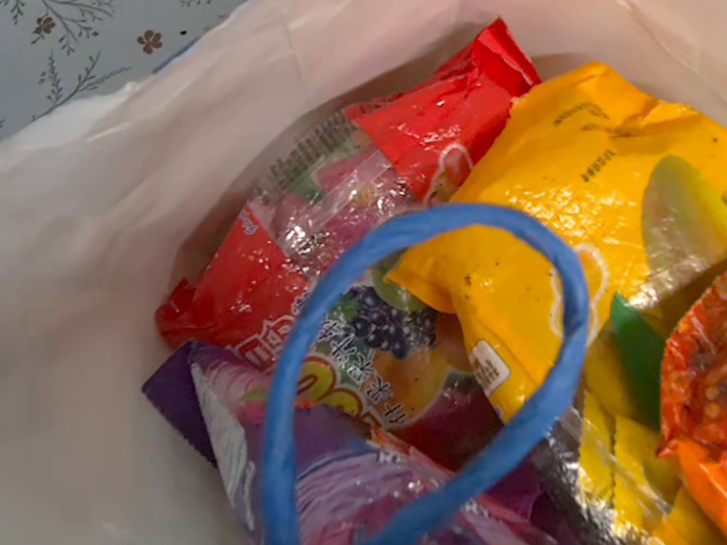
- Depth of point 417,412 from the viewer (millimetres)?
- 212 millimeters.
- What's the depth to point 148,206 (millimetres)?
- 202 millimeters.
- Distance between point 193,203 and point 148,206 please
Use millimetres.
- 22 millimeters.
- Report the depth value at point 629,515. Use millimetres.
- 181 millimeters.
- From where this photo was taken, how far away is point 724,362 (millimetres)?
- 176 millimeters.
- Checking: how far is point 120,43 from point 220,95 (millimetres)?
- 320 millimeters.
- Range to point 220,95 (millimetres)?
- 176 millimeters.
